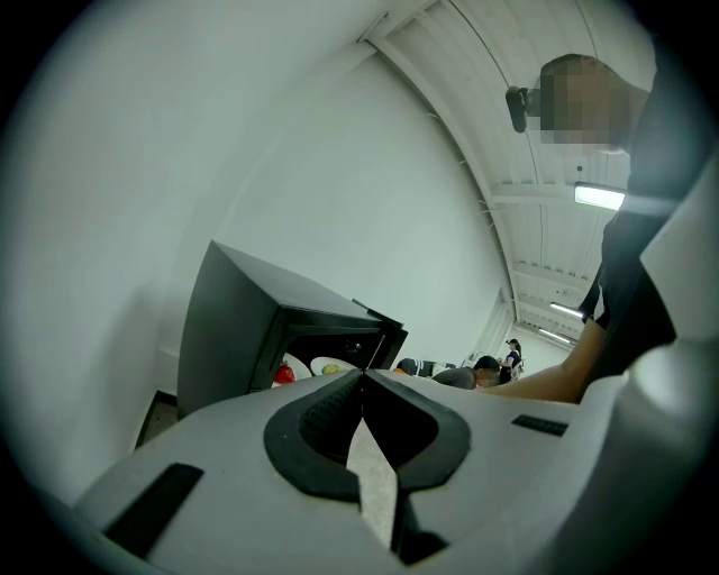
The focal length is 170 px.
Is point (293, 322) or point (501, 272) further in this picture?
point (501, 272)

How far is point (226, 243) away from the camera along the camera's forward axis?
0.646 metres

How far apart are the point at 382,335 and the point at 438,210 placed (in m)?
1.308

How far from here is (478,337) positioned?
2.609m

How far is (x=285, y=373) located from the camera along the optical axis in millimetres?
271

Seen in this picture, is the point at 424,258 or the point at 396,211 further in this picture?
the point at 424,258

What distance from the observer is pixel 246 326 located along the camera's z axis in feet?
0.562

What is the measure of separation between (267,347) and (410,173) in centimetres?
135.6

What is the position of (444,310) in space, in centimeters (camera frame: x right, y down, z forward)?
(91.5, 25.8, 171.4)

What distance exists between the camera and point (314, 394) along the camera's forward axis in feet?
0.242

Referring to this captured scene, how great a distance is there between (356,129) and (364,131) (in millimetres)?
56

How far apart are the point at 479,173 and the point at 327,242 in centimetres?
170.8

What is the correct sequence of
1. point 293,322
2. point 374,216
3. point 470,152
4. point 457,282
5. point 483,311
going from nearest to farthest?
point 293,322 < point 374,216 < point 470,152 < point 457,282 < point 483,311

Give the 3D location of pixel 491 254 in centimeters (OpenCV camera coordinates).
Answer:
(191.3, -47.2, 208.1)

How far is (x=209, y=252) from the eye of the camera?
12.47 inches

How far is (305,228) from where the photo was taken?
0.824m

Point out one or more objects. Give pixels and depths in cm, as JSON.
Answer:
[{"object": "fridge", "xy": [237, 327], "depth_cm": 18.1}]

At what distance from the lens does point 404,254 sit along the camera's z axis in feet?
4.005
